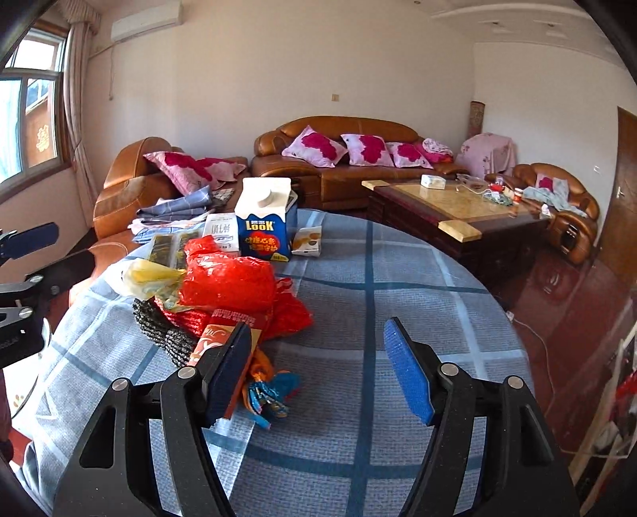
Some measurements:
distance from camera to the red printed packet at <217, 338>?
Answer:
It's about 16.7 cm away.
Estimate how far the pale yellowish bag at <149, 278> lies from the small tan box at <309, 241> in the physical scene.
Answer:
It's about 22.3 cm.
Compute the depth of the blue LOOK carton at <263, 223> in camera coordinates.
Answer:
Estimated at 31.7 cm.
Length of the straight line joining the blue LOOK carton at <263, 223> and the flat dark-patterned sachet at <167, 245>?
Answer:
Best guess: 18.4 cm.
Depth estimate for the red plastic bag at <231, 278>, please.
Answer:
Around 18.6 cm.
